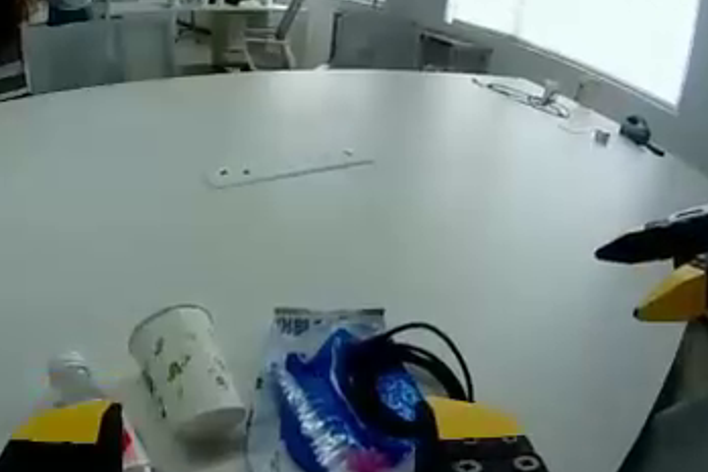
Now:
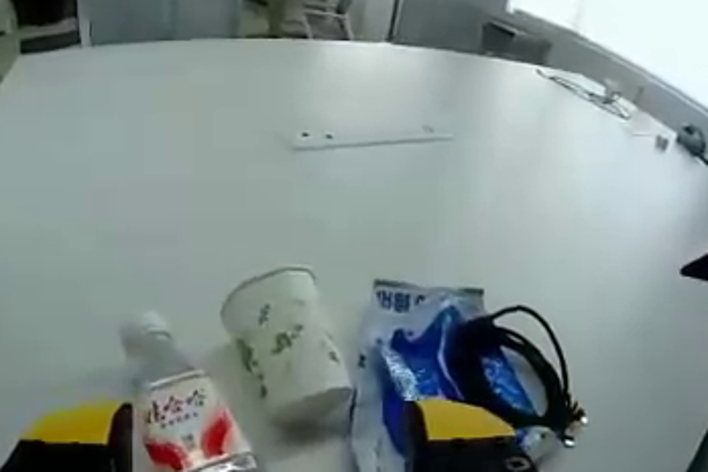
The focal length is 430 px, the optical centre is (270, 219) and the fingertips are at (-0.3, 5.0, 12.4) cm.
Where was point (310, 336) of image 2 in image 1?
[199, 364]
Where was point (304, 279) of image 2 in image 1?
[195, 315]
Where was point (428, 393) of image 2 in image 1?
[322, 411]
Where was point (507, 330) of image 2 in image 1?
[409, 346]
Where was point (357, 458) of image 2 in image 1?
[252, 470]
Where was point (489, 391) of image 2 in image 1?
[381, 405]
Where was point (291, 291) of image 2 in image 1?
[184, 326]
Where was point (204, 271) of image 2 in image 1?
[124, 305]
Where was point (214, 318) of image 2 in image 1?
[126, 351]
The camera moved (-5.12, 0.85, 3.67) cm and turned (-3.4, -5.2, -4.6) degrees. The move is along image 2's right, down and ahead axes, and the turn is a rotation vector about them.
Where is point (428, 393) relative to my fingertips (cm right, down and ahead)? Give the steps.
In image 1: (322, 411)
Lens distortion: too large to triangulate
Depth by eye ~ 24.8 cm
Right of the camera ~ 10.2 cm
Down from the camera ~ 11.2 cm
From the fingertips = (right, down, depth) - fingertips = (10.2, 11.2, 24.8) - (-0.3, 5.0, 12.4) = (10.5, 6.2, 12.4) cm
Between the fingers? no
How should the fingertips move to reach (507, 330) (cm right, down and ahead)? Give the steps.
In image 1: (409, 346)
Lens distortion: too large to triangulate
Depth by eye ~ 30.0 cm
Right of the camera ~ 19.1 cm
Down from the camera ~ 9.0 cm
From the fingertips = (right, down, depth) - fingertips = (19.1, 9.0, 30.0) - (-0.3, 5.0, 12.4) = (19.4, 4.0, 17.6) cm
Between the fingers? no
